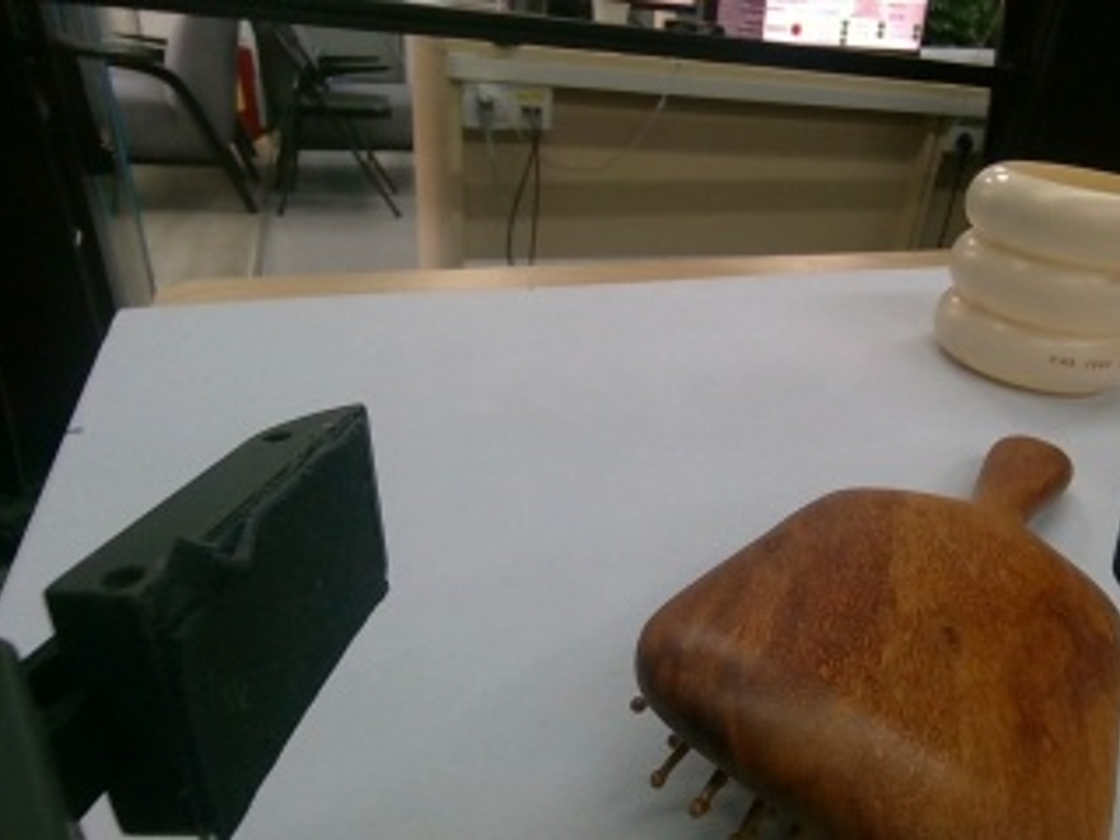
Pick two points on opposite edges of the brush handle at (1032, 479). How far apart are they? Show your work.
True size ~ 2.9 cm
Edges: (986, 464), (1062, 490)
Size in pixels = sqrt((1062 - 986)**2 + (490 - 464)**2) = 80 px
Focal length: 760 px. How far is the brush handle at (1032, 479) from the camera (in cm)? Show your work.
Distance = focal length * true size / size in pixels = 760 * 2.9 / 80 = 27.6 cm
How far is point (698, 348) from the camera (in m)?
0.391
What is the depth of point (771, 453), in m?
0.303
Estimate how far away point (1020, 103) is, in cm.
118.7
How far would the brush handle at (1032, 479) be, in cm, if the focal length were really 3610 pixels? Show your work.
Distance = focal length * true size / size in pixels = 3610 * 2.9 / 80 = 130.9 cm
